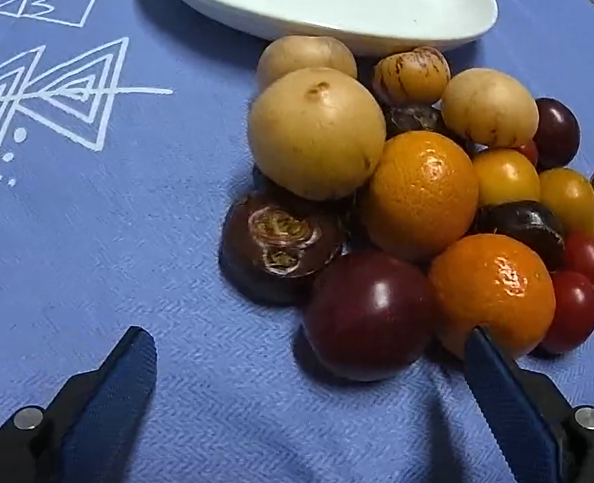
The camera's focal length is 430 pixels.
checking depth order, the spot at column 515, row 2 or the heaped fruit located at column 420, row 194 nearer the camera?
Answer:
the heaped fruit located at column 420, row 194
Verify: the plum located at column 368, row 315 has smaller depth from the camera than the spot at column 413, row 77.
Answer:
yes
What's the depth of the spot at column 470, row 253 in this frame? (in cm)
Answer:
around 12.7 cm
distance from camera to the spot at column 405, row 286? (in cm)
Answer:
around 11.7 cm
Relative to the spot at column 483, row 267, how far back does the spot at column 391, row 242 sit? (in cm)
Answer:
around 2.1 cm
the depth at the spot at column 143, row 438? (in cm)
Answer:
around 11.4 cm
